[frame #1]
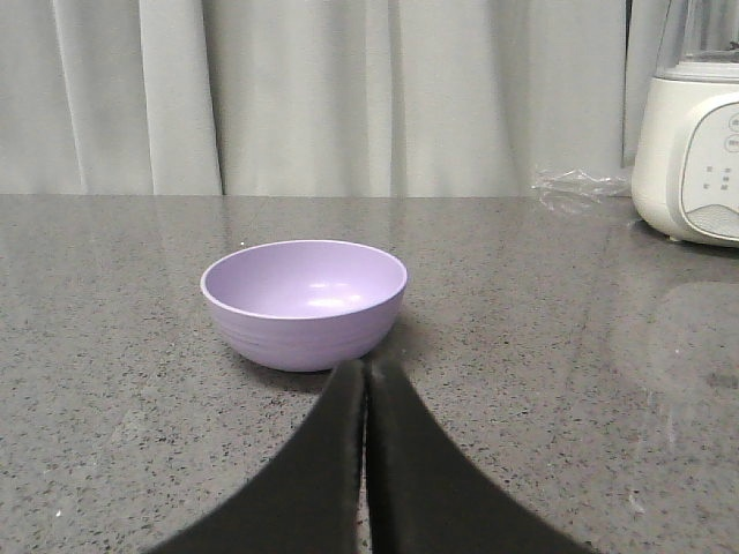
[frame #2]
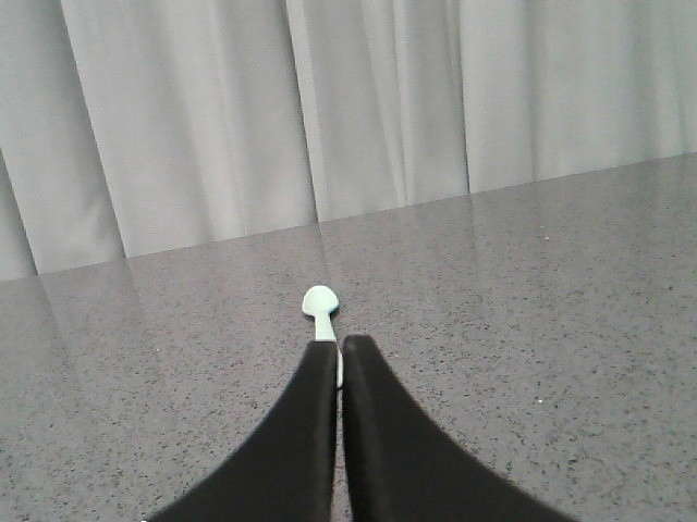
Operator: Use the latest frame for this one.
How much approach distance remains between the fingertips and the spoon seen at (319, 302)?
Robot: 0.320 m.
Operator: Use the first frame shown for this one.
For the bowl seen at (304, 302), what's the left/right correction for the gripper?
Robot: Left: 0.044 m.
